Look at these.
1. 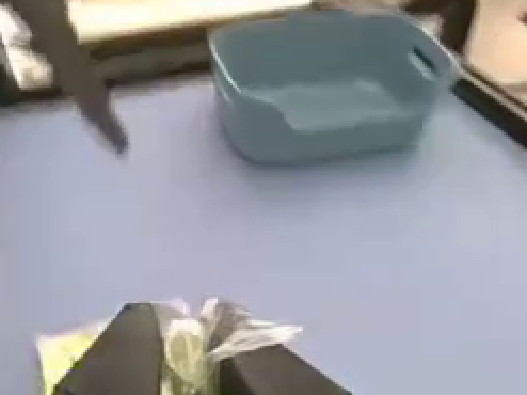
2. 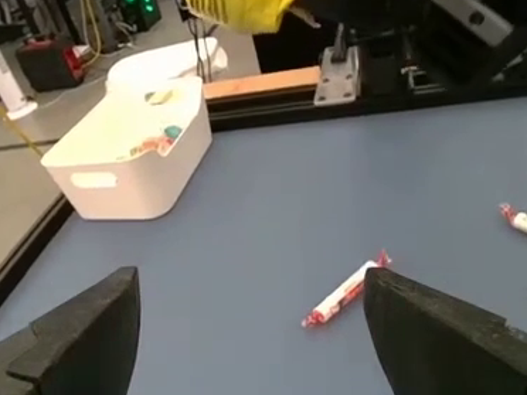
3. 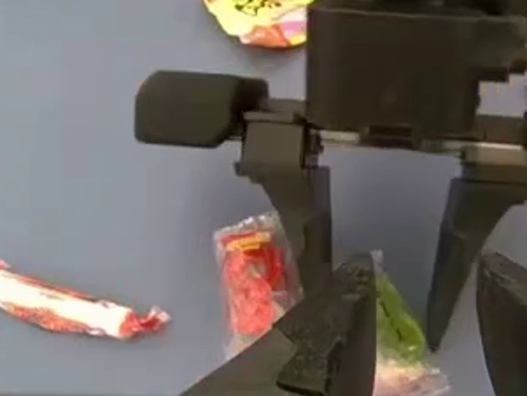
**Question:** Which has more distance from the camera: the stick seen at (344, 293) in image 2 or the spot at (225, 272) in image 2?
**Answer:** the spot at (225, 272) in image 2

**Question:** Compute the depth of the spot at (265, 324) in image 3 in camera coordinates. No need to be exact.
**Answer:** around 235 mm

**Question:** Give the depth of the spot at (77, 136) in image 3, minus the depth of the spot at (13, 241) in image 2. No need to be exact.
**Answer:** -1821 mm

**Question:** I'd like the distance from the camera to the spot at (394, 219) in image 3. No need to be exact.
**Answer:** around 260 mm

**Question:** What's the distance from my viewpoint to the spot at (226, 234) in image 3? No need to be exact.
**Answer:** around 267 mm

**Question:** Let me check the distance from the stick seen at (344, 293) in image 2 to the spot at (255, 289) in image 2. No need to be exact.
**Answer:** around 74 mm

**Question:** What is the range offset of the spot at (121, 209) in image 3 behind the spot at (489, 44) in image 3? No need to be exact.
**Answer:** around 130 mm

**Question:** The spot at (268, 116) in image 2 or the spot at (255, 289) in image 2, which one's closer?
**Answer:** the spot at (255, 289) in image 2

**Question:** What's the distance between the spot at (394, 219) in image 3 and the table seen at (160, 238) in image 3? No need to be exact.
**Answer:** around 107 mm

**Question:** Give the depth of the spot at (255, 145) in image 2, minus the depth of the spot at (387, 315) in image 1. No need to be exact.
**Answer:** 186 mm

